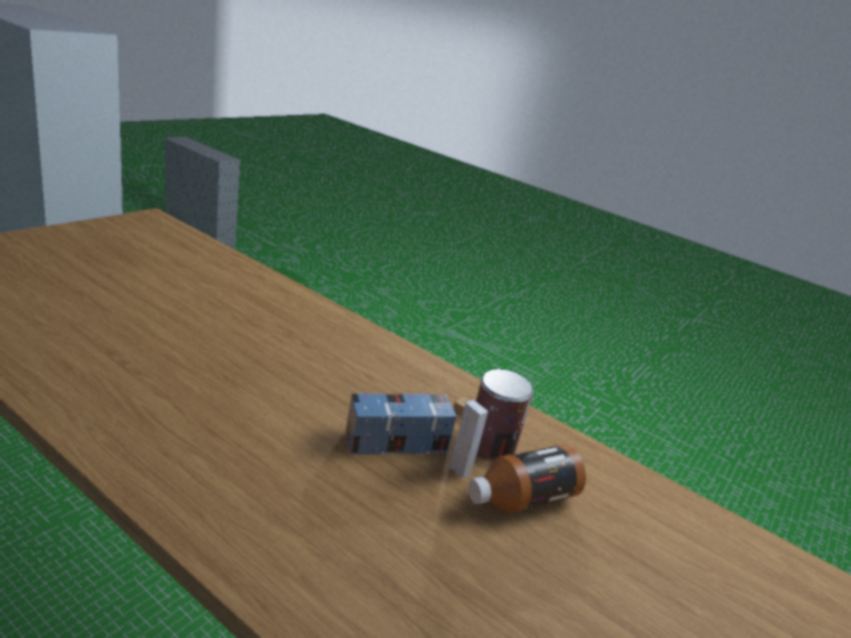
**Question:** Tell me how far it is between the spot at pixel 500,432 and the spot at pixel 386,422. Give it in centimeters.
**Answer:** 15.8

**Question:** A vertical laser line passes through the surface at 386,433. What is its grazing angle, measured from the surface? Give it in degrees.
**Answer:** 0

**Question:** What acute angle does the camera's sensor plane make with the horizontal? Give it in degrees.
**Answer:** 64

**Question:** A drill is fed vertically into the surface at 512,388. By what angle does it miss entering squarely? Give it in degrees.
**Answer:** 0

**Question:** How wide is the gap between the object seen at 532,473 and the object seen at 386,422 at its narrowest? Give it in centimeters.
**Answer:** 7.7

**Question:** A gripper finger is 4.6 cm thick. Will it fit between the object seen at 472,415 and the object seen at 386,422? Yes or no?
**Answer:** no

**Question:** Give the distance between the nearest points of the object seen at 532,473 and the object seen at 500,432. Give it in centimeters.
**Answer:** 3.6

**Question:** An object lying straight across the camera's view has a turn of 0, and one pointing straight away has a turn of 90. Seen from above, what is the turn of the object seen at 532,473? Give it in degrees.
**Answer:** 27

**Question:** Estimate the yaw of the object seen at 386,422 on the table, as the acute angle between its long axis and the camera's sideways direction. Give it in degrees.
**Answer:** 14

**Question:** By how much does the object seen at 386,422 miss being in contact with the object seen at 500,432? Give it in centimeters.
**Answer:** 3.2

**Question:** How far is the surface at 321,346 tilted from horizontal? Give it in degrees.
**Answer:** 0

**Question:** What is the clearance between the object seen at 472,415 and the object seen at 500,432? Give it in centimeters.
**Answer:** 3.5

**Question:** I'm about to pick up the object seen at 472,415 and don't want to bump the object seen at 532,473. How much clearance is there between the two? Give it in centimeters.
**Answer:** 2.6

